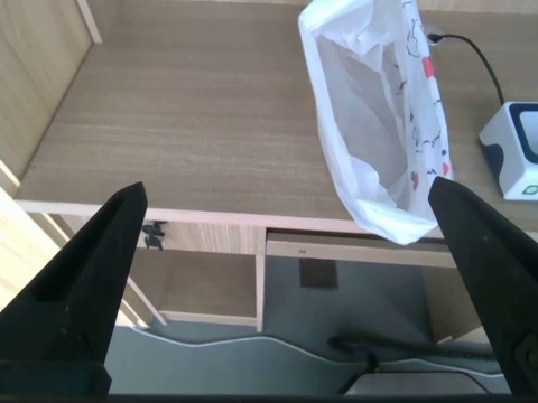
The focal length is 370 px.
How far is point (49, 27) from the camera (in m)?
0.51
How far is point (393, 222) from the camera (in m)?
0.38
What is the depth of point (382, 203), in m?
0.39
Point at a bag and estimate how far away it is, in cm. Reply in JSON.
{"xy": [381, 123], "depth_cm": 51.1}
